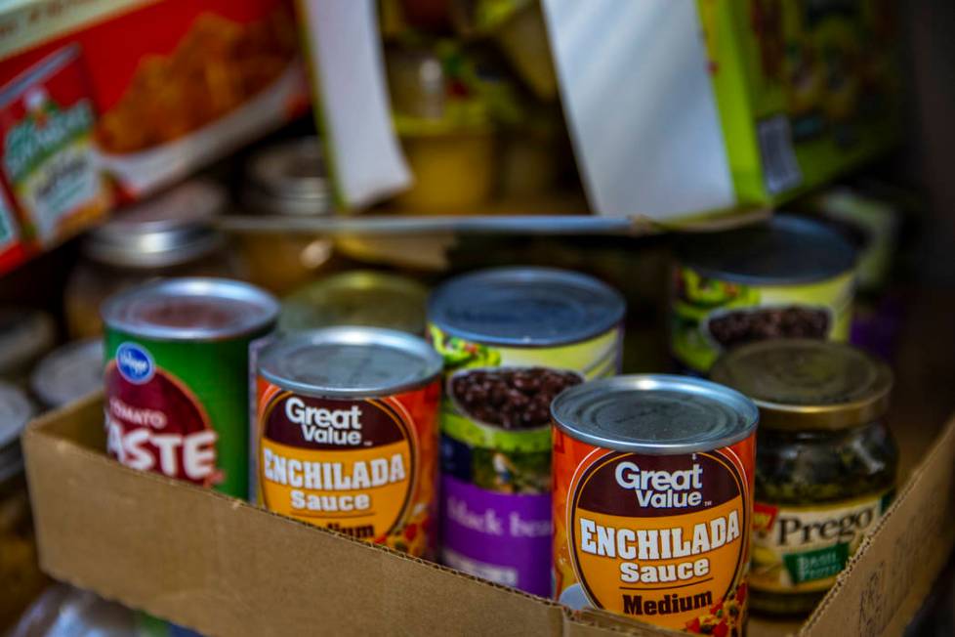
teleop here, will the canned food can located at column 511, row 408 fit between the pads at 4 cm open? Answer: No
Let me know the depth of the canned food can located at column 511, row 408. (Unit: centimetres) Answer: 63.1 cm
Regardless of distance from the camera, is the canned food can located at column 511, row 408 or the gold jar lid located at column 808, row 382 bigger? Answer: The canned food can
